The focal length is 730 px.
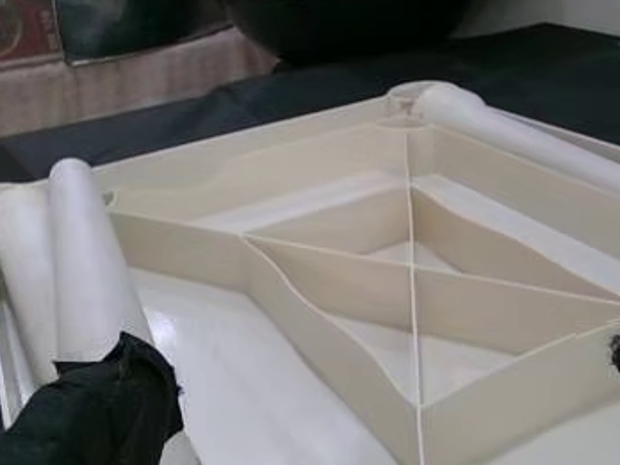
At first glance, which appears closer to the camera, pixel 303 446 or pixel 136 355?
pixel 136 355

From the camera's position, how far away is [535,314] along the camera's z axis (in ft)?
0.933

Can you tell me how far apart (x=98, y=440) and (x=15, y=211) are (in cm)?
35.9

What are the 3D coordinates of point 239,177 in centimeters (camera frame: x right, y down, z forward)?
(-4.6, -3.6, 49.0)

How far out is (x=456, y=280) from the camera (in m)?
0.301

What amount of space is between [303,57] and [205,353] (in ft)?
2.097

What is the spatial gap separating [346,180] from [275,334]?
0.183 metres

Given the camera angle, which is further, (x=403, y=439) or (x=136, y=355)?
(x=403, y=439)

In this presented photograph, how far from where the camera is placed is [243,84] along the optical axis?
0.776m

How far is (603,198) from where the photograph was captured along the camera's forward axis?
0.361m

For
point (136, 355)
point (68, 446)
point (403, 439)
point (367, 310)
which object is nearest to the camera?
point (68, 446)

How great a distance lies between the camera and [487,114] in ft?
1.555

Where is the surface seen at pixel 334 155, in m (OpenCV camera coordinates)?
(0.017, -0.051, 0.503)

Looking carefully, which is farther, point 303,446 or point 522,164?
point 522,164

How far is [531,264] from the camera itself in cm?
33.0

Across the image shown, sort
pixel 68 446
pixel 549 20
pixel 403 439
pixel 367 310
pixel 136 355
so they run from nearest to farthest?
pixel 68 446 → pixel 136 355 → pixel 403 439 → pixel 367 310 → pixel 549 20

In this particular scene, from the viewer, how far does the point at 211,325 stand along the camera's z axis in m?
0.338

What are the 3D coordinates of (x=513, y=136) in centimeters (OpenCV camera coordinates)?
(12.3, -5.8, 43.8)

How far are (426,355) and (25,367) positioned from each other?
6.32 inches

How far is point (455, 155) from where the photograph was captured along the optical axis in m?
0.475

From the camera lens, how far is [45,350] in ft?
0.928

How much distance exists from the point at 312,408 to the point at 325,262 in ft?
0.280

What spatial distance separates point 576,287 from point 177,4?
963mm
